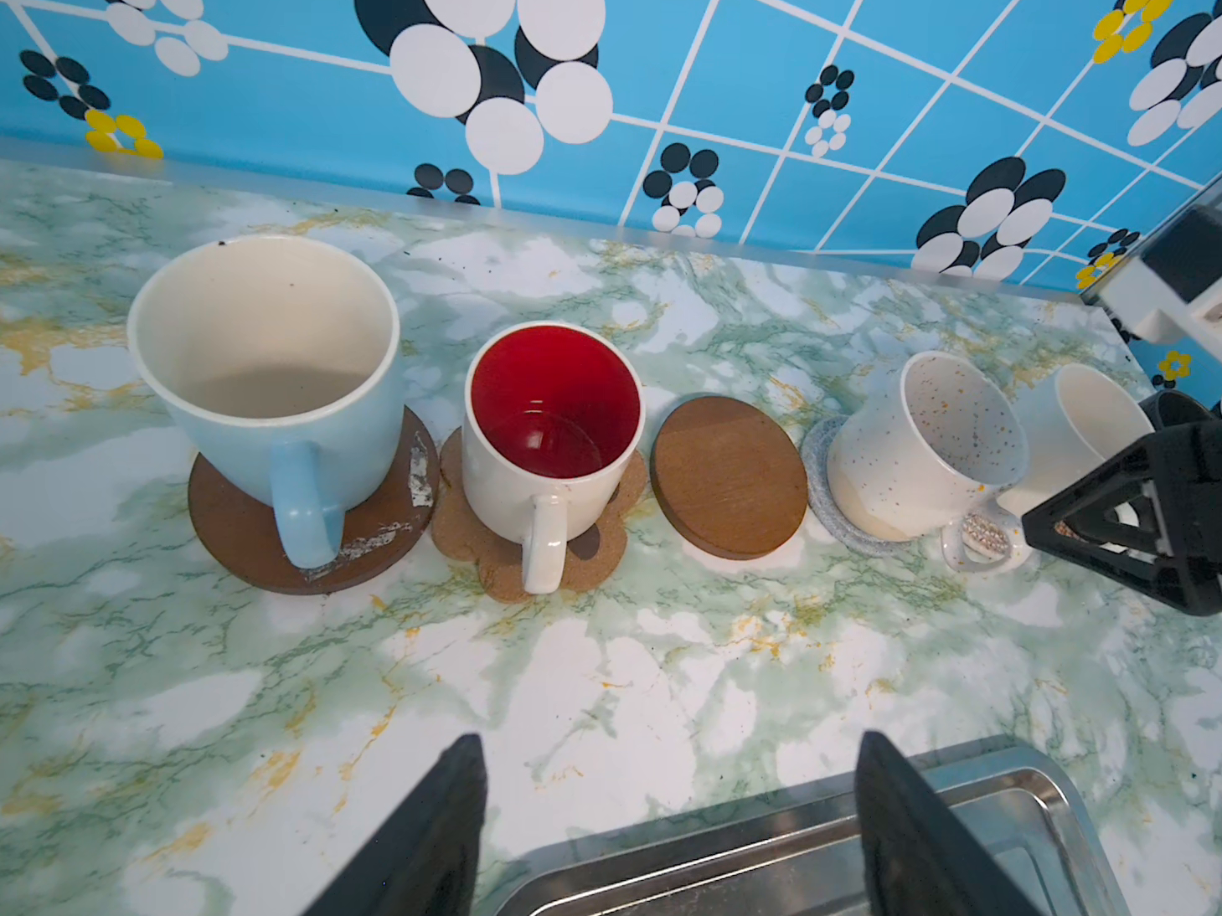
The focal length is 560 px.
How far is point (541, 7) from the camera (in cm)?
36.0
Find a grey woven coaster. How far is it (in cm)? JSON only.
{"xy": [870, 546], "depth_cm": 38.7}
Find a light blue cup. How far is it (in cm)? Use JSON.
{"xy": [261, 330], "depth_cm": 24.6}
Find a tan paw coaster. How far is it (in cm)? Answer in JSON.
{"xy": [462, 539], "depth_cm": 30.9}
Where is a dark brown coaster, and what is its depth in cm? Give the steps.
Location: (725, 462)
Edge pixels: (667, 417), (788, 539)
Apparent span = √((788 − 667)² + (539 − 417)²) = 172 px
Real span ≈ 10.9 cm
Distance from the camera = focal length × real span / apparent span = 560 × 10.9 / 172 = 35.5 cm
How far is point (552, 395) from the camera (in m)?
0.325
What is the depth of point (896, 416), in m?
0.323
